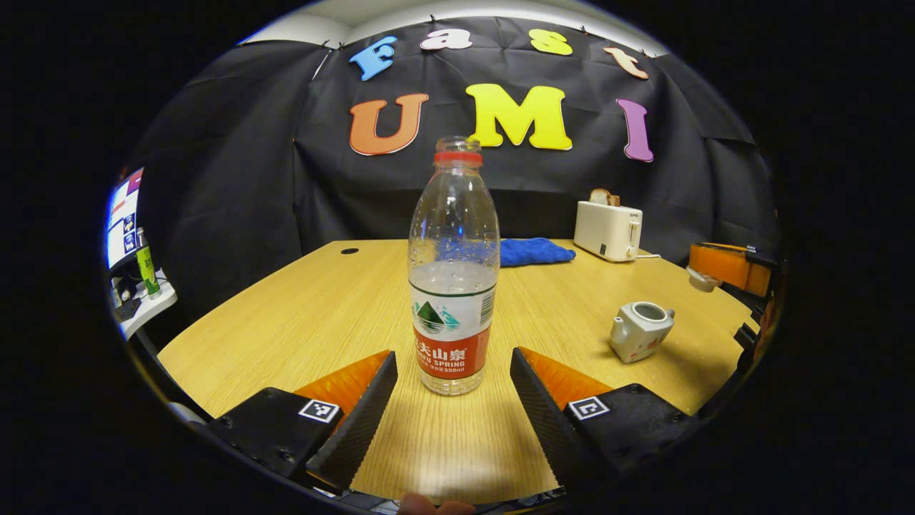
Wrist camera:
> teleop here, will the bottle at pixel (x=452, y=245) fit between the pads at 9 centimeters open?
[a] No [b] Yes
b
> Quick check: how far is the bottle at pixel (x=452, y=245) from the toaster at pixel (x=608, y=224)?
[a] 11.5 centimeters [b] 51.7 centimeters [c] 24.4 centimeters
b
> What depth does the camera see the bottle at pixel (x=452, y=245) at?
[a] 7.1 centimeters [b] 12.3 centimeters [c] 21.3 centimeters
b
